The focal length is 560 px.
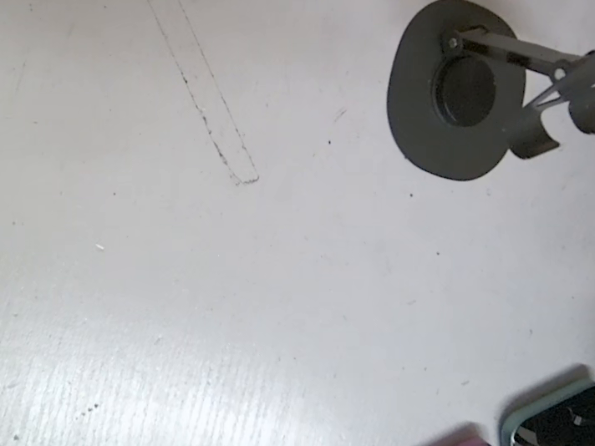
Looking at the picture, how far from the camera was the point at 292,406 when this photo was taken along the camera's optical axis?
275 mm

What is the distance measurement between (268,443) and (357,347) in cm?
6.0

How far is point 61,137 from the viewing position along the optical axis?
208 mm

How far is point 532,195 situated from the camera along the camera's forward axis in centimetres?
31.8

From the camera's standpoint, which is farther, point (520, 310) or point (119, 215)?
point (520, 310)

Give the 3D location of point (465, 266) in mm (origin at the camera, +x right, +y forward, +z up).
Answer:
(85, 306, -20)

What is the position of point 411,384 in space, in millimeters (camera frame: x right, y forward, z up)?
(56, 304, -76)

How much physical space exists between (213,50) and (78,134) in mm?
64

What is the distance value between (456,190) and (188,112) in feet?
0.476

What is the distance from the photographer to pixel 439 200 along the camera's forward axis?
0.292 metres

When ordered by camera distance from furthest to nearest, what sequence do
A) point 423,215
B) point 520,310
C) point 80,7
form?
point 520,310
point 423,215
point 80,7

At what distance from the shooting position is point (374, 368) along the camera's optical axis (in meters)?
0.292

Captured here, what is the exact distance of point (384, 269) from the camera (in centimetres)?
28.5

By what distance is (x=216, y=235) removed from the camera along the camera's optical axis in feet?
0.798

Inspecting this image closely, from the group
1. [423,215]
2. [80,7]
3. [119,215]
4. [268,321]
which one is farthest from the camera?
[423,215]

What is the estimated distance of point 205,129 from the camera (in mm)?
233

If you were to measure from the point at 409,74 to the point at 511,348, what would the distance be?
6.12 inches

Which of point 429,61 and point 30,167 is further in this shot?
point 429,61

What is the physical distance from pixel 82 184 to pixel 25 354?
0.219ft

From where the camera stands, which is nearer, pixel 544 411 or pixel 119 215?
pixel 119 215

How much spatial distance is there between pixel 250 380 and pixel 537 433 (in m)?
0.176

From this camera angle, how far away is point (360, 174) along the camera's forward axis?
0.884 feet

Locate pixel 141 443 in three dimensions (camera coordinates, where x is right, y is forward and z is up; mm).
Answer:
(-69, 245, -88)
